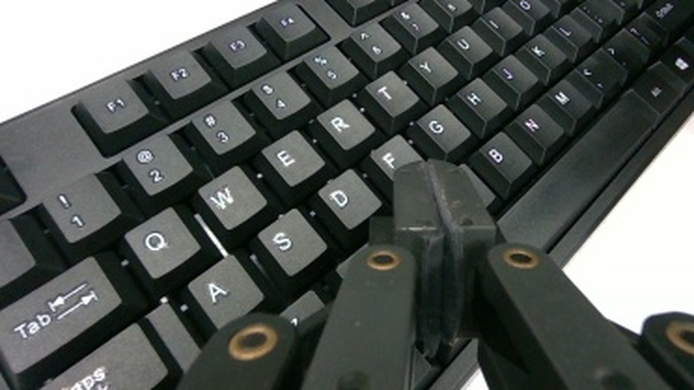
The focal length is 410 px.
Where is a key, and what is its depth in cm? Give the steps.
Pixel: (372, 99)
Opposite edges: (374, 82), (408, 122)
Apparent span = √((408 - 374)² + (122 - 82)²) = 52 px
Actual span ≈ 1.7 cm
Depth = focal length × actual span / apparent span = 410 × 1.7 / 52 = 13.4 cm
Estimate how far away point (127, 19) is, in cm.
15.0
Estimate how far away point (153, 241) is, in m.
0.096
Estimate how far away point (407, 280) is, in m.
0.062
